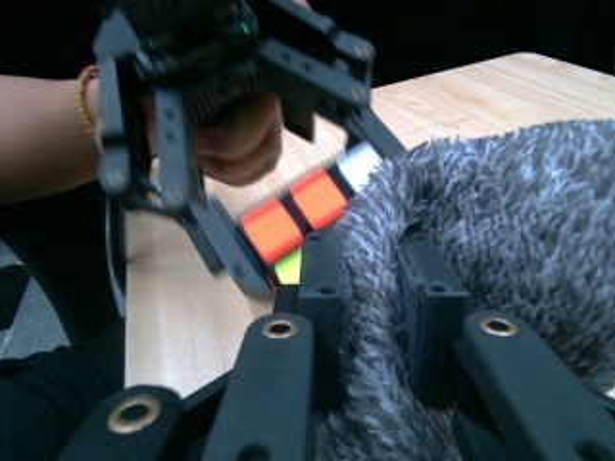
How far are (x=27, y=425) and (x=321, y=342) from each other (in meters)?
0.27

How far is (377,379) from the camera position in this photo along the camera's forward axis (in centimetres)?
7.9

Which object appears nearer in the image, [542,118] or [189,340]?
[189,340]

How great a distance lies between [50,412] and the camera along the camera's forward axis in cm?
27.2

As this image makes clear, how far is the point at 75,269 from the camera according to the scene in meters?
0.44

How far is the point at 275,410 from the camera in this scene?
2.07 inches

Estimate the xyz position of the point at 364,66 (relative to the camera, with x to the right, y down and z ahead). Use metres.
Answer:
(0.024, -0.069, 0.173)

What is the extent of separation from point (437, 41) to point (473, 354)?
4.275 feet

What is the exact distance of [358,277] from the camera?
8.7 centimetres

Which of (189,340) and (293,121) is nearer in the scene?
(293,121)

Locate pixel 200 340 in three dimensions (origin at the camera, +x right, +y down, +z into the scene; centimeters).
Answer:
(-6.6, 6.9, 26.4)

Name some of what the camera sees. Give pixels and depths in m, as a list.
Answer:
- fluffy grey cloth [539, 252]: 0.087 m

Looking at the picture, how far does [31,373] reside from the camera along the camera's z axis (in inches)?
12.45

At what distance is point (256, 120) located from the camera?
0.20 m

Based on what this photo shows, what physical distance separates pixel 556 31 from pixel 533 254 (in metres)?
1.51

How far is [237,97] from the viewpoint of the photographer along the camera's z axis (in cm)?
19.4

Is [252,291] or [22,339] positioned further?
[22,339]
